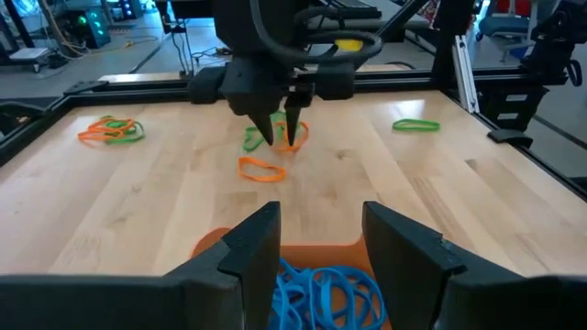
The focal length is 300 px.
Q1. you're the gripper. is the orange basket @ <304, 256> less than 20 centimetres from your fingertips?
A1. Yep.

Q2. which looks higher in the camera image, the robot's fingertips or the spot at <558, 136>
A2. The spot at <558, 136>.

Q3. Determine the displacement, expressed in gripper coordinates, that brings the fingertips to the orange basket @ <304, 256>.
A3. 0.3 centimetres left, then 9.5 centimetres down, then 10.7 centimetres forward.

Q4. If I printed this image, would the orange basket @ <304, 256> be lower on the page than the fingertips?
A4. Yep.

